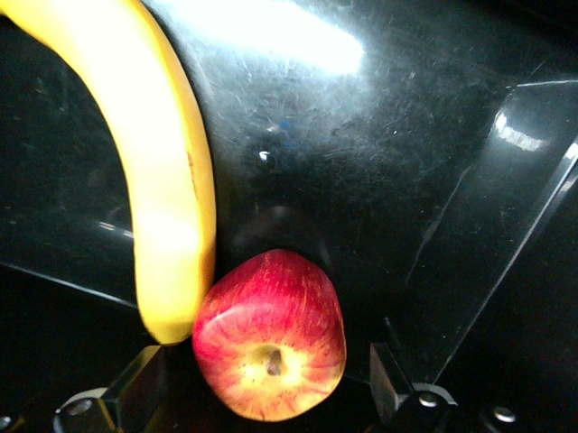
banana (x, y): (x=167, y=179)
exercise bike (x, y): not in view
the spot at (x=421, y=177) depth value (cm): 18.1
